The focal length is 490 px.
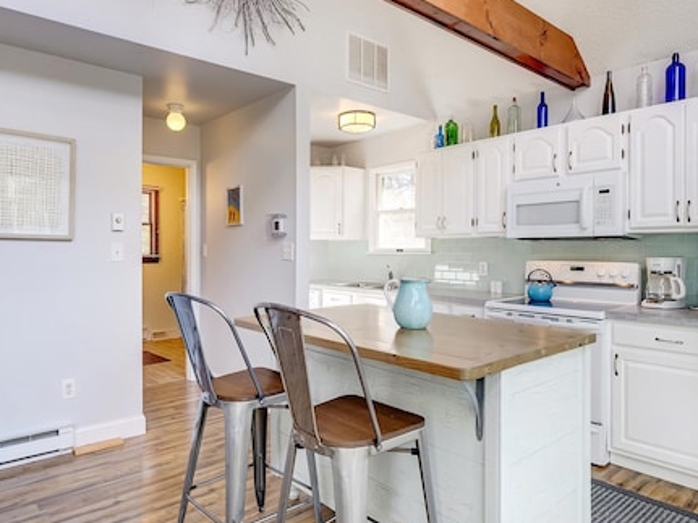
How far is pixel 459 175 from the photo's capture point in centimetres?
413

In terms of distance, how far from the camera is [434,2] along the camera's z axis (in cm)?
260

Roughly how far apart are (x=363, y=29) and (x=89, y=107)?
2.13 m

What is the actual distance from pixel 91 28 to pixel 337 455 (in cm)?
251

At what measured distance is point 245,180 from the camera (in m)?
3.98

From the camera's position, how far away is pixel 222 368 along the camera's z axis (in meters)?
4.13

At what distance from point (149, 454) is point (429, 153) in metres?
3.18

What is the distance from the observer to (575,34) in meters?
3.57

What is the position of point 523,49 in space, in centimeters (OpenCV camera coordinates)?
(110, -134, 320)

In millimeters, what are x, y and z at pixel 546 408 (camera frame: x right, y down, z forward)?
(690, 518, 1760)

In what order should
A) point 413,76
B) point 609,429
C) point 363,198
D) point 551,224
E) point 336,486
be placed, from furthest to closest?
point 363,198, point 413,76, point 551,224, point 609,429, point 336,486

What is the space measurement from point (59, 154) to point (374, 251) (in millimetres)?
2983

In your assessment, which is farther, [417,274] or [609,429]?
[417,274]

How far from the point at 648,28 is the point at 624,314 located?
1889 millimetres

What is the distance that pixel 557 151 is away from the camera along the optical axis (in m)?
3.51

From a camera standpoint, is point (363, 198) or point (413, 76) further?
point (363, 198)

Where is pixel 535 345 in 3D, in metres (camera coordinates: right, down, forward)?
(0.61, 0.28, 1.67)

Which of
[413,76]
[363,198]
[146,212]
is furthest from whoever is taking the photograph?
[146,212]

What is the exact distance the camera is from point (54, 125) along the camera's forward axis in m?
2.94

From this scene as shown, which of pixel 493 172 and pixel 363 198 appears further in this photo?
pixel 363 198

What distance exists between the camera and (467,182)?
13.4ft

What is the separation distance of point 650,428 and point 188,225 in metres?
3.80

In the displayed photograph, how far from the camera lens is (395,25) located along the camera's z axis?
13.6 ft
